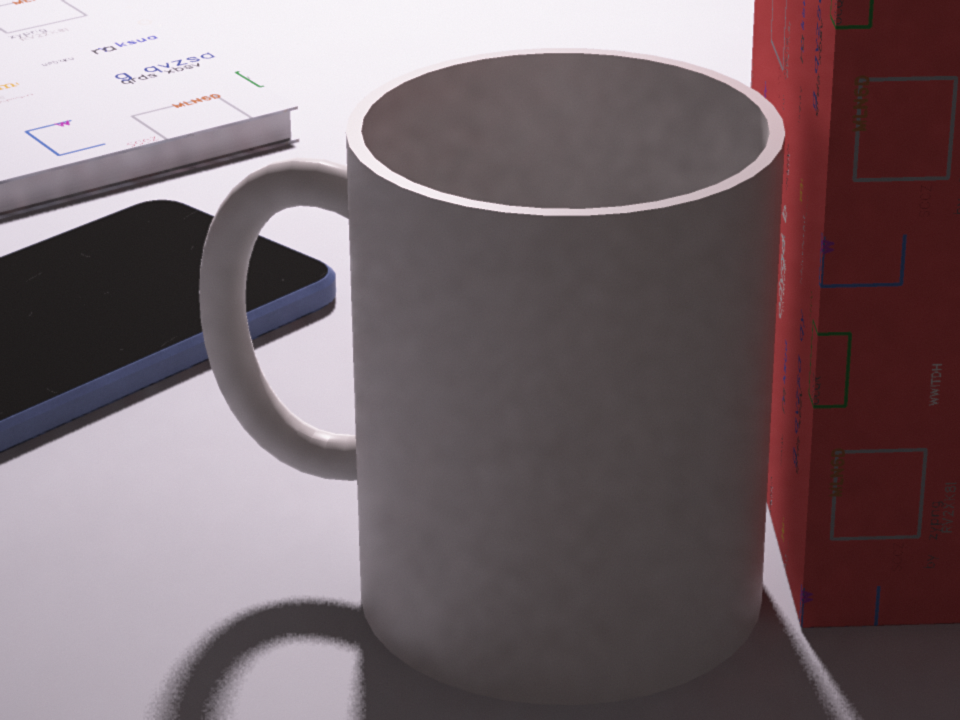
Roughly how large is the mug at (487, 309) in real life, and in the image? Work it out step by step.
Real size: about 13.3 cm
Edge pixels: (468, 691), (500, 51)
Size in the image = sqrt((500 - 468)^2 + (691 - 51)^2) = 641 px
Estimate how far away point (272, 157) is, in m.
0.778
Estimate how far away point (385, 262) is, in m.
0.502
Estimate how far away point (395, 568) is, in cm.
53.3
